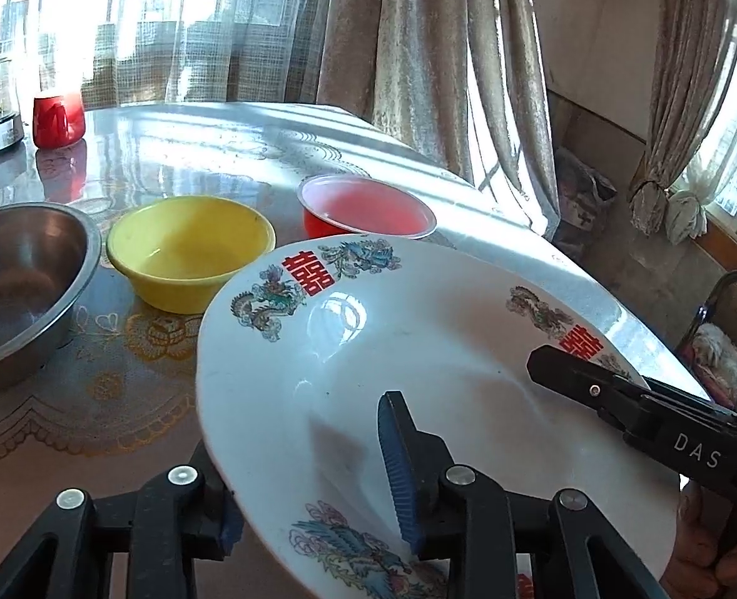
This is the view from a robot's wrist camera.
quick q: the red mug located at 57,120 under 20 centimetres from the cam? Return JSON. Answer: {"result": false}
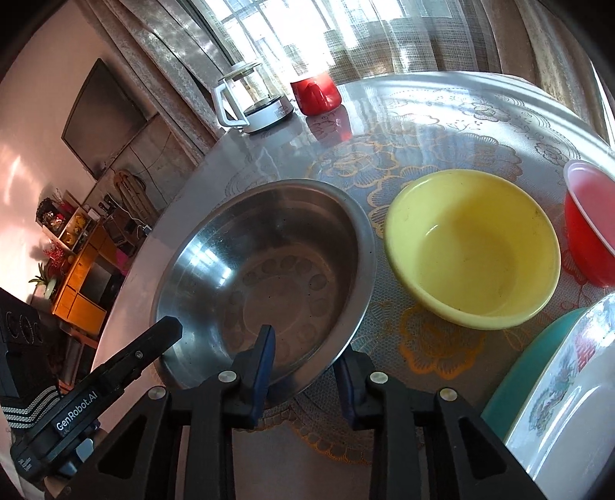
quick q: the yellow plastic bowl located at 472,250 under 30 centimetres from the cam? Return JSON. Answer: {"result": true}
